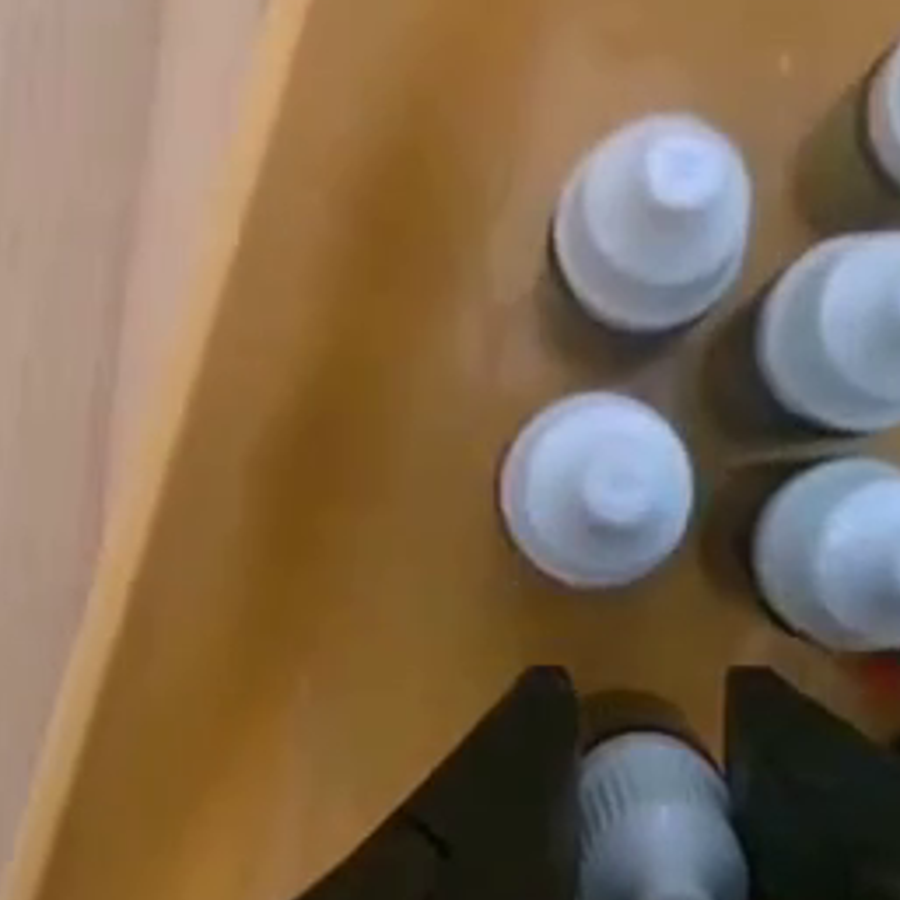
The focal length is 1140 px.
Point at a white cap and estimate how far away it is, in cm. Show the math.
Position in the image: (653, 204)
Endpoints: (555, 222), (747, 222)
Size in pixels = 747 - 555 = 192 px
Actual size ~ 1.7 cm
Distance = focal length * actual size / size in pixels = 1140 * 1.7 / 192 = 10.1 cm
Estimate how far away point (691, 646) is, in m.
0.129
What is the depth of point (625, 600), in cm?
12.9
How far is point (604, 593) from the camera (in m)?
0.129
